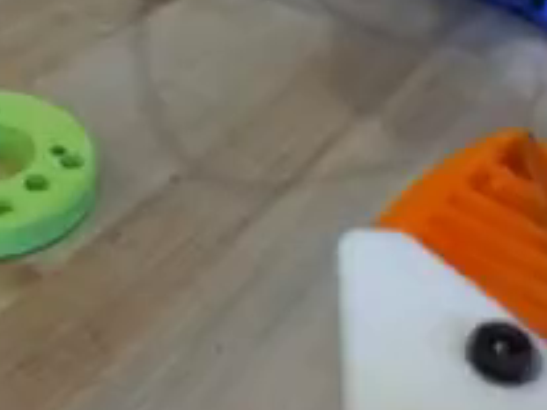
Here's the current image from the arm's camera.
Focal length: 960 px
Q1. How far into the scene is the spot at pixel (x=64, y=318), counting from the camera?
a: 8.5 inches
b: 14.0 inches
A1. b

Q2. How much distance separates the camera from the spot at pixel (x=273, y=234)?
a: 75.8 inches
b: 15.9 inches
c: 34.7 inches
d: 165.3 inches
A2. b

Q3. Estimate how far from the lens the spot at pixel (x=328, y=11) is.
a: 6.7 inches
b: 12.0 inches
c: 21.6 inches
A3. c

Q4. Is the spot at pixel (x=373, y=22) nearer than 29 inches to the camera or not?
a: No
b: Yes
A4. b

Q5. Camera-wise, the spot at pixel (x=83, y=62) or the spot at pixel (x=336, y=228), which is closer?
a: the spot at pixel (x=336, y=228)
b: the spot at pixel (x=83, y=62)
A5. a

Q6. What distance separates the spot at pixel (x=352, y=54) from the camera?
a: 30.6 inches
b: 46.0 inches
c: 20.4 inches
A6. c

